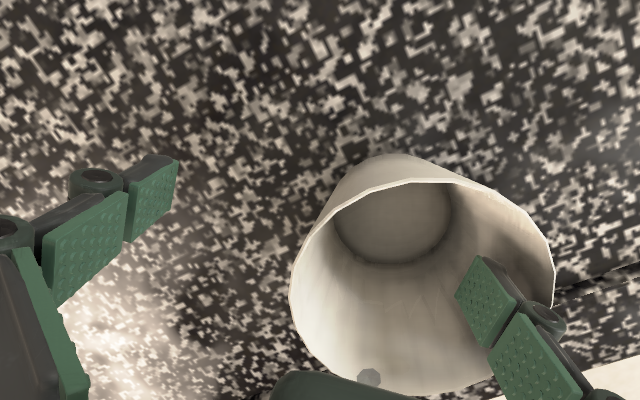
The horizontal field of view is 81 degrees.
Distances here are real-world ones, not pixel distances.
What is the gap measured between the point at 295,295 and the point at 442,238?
117 mm

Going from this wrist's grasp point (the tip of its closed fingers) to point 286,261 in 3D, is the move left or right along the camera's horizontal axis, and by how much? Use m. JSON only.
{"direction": "left", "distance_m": 0.024}

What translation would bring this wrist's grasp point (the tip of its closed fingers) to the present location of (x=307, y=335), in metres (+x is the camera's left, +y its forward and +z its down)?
(0.007, -0.007, 0.045)

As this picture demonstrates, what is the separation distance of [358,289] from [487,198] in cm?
9.3

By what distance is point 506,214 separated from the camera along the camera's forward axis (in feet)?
0.506

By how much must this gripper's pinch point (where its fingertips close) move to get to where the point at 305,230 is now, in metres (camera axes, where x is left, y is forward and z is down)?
(0.011, 0.072, 0.005)

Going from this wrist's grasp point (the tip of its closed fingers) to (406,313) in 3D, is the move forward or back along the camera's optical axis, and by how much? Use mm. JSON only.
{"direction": "forward", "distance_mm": 39}

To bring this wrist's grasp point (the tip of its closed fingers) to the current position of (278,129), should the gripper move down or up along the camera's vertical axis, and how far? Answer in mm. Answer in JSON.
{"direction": "up", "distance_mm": 56}

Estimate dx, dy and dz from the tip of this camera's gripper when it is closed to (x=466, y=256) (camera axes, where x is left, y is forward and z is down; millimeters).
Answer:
(-80, 38, 17)

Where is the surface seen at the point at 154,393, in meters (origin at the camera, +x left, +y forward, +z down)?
(0.135, 0.306, 0.158)

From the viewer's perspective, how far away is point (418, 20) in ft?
0.638

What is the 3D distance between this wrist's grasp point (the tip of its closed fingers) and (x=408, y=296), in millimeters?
81

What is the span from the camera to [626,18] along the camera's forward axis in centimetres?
19.0

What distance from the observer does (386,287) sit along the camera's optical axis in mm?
227

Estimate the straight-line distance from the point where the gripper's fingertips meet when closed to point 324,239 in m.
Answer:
0.040

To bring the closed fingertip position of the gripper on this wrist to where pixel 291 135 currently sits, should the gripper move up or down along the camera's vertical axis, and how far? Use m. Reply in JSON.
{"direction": "up", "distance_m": 0.052}

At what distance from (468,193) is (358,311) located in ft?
0.279

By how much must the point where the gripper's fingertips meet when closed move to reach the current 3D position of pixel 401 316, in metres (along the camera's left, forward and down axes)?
(-0.043, 0.037, 0.050)

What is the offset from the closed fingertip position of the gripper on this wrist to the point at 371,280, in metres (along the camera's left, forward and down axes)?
(-0.030, 0.059, 0.035)

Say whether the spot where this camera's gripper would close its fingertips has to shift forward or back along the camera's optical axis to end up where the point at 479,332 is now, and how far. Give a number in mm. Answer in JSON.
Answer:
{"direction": "back", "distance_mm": 19}
